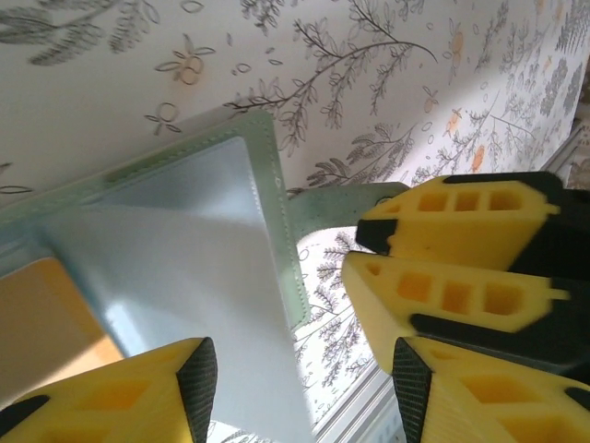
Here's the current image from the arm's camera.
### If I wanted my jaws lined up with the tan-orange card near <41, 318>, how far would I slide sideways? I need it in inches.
left: 2.6 inches

